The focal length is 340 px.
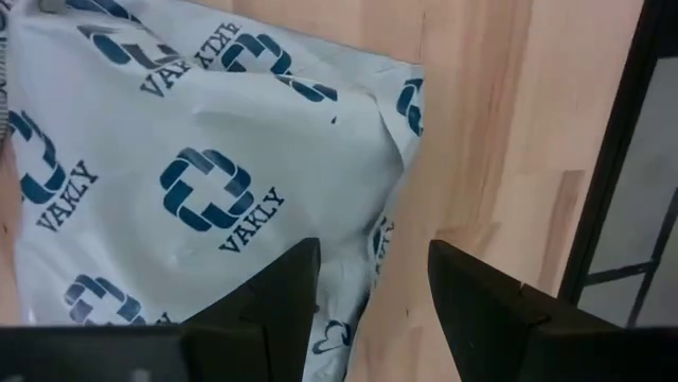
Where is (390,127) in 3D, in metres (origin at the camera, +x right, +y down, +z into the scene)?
(0.015, -0.021, 0.108)

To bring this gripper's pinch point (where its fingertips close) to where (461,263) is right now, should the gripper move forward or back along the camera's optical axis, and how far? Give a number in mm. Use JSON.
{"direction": "back", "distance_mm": 24}

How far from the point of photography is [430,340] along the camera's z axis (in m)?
0.21

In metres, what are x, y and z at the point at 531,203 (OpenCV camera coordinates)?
(0.105, 0.005, 0.189)

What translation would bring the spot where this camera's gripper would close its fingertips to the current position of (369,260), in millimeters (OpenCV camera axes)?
(-1, 4, 12)

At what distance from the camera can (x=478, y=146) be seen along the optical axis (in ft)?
0.54

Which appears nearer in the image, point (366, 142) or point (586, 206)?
point (366, 142)

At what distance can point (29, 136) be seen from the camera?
97mm

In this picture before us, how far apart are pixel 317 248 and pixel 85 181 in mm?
70

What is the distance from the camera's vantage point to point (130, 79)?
9.1 centimetres

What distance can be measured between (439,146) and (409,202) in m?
0.03

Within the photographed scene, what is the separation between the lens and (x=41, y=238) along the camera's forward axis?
0.10m

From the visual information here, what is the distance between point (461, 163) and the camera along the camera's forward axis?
16.6cm

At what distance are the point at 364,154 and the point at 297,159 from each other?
0.070 feet

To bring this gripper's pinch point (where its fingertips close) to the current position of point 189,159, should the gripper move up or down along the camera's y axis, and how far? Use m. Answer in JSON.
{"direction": "up", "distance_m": 0.029}

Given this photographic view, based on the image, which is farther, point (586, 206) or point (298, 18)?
point (586, 206)

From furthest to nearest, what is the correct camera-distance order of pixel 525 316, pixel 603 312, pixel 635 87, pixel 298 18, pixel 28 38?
pixel 603 312 → pixel 635 87 → pixel 298 18 → pixel 28 38 → pixel 525 316

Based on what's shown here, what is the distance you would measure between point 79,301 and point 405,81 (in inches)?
5.04

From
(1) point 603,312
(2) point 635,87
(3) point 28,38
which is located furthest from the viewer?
(1) point 603,312

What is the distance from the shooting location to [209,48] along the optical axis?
0.360ft

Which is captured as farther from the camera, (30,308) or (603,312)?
(603,312)

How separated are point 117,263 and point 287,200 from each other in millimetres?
55

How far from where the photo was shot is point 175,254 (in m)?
0.11

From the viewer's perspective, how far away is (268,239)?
0.359ft

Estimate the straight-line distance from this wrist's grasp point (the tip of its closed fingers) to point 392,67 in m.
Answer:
0.07

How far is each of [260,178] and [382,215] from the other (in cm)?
4.4

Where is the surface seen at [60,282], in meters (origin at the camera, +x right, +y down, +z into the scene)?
(-0.088, 0.028, 0.106)
